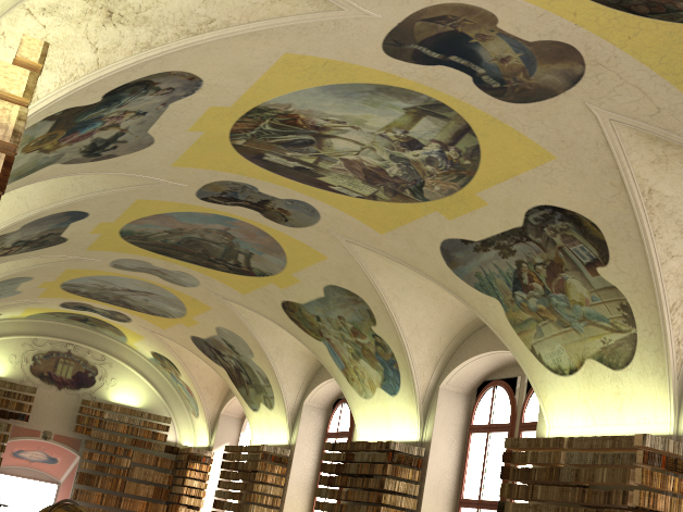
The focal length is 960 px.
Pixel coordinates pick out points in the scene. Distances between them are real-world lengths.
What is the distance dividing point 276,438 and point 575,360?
14.9m

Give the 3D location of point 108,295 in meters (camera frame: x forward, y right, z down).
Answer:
(29.89, -7.24, 1.21)

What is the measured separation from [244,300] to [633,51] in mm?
16181

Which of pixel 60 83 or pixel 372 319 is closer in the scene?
pixel 60 83

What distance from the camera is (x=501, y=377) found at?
70.0 feet

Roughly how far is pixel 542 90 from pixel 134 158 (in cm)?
701

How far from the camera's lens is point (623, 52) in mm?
11083

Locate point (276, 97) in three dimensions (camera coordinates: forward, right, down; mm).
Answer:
(13630, -915, -2246)

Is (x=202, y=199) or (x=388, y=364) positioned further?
(x=388, y=364)

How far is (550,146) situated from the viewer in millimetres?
13438

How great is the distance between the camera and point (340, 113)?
14143 mm

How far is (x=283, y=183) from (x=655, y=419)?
7.50 metres

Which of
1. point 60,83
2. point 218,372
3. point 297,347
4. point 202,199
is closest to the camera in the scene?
point 60,83

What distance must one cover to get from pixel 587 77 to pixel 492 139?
2.32m

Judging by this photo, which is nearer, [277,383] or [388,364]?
[388,364]

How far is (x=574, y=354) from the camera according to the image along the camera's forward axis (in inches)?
657

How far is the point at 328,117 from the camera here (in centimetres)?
1435

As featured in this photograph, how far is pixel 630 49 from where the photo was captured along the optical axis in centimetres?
1100

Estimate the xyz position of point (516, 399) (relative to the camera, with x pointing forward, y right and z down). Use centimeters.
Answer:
(2058, 372, 306)

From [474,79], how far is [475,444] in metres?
11.2

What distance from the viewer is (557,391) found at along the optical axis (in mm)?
17372

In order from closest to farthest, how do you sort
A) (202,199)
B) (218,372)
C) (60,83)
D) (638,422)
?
(60,83), (638,422), (202,199), (218,372)

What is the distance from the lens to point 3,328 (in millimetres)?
35064
